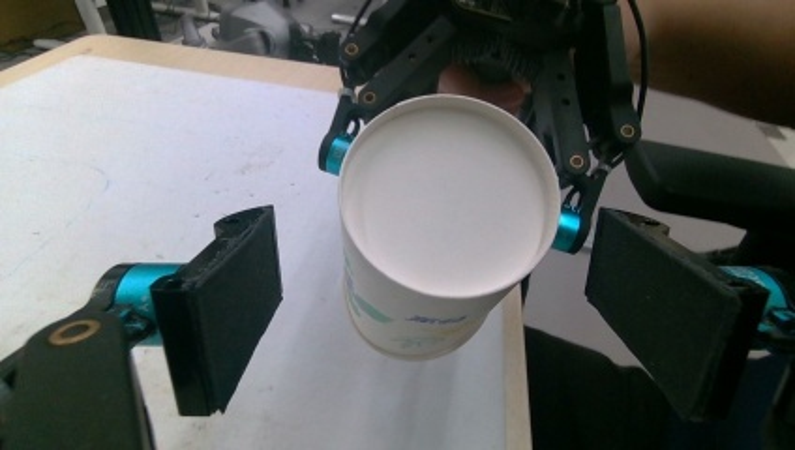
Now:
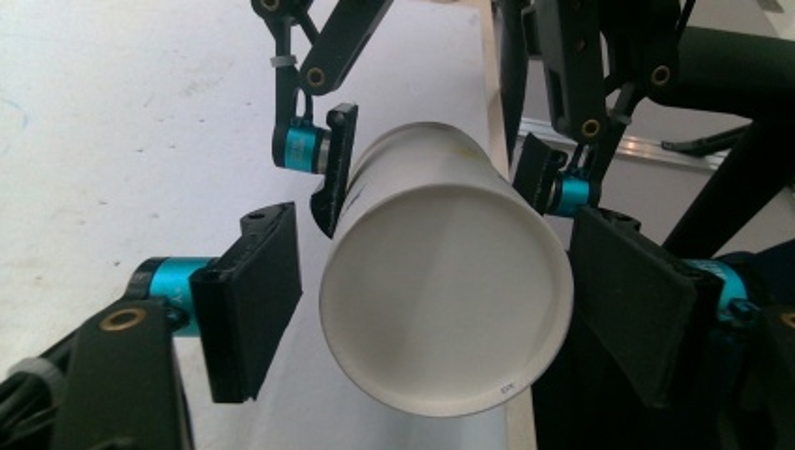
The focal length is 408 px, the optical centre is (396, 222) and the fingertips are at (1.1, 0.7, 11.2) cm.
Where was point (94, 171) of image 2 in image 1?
[156, 230]
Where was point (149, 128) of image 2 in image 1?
[206, 198]
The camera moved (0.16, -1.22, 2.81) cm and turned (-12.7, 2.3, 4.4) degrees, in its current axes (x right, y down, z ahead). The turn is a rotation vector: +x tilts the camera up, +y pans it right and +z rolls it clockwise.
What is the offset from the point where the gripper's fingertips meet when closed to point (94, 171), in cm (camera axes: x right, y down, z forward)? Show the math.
In image 1: (156, 230)
Lens distortion: small
Without the rotation = (156, 230) rotated by (12.7, -2.3, -4.4) degrees = (127, 158)
Disparity in x = 127 − 94 = 33 px
Pixels from centre = 127 − 396 = -269 px
Depth = (focal length × move right − pixels from centre × move ahead) ÷ disparity = (408 × 0.16 − (-269) × 2.81) ÷ 33 = (65.28 − (-755.89)) ÷ 33 = 821.17 ÷ 33 = 24.9 cm
Right of the camera ≈ -18.6 cm
Down from the camera ≈ -3.2 cm
Offset = (right, down, depth) − fingertips = (-18.6, -3.2, 24.9) − (1.1, 0.7, 11.2) = (-19.7, -3.9, 13.7) cm
Would the fingertips close on that exact spot? no
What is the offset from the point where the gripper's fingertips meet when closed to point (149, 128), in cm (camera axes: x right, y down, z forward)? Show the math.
In image 1: (206, 198)
Lens distortion: small
Without the rotation = (206, 198) rotated by (12.7, -2.3, -4.4) degrees = (174, 120)
Disparity in x = 174 − 149 = 25 px
Pixels from centre = 174 − 396 = -222 px
Depth = (focal length × move right − pixels from centre × move ahead) ÷ disparity = (408 × 0.16 − (-222) × 2.81) ÷ 25 = (65.28 − (-623.82)) ÷ 25 = 689.1 ÷ 25 = 27.6 cm
Right of the camera ≈ -16.9 cm
Down from the camera ≈ -6.5 cm
Offset = (right, down, depth) − fingertips = (-16.9, -6.5, 27.6) − (1.1, 0.7, 11.2) = (-18.0, -7.2, 16.4) cm
Would the fingertips close on that exact spot? no
